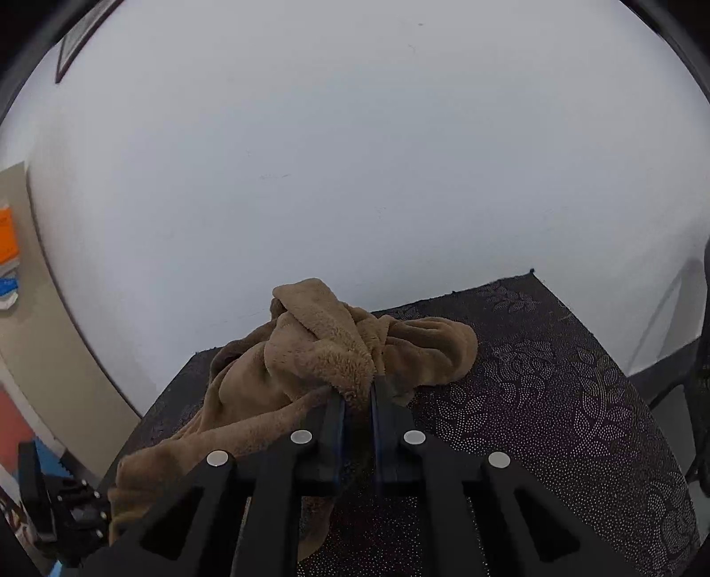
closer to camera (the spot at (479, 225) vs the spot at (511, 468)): The spot at (511, 468)
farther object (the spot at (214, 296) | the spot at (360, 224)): The spot at (214, 296)
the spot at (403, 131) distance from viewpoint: 38.4 centimeters
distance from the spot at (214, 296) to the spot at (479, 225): 57.6 centimeters
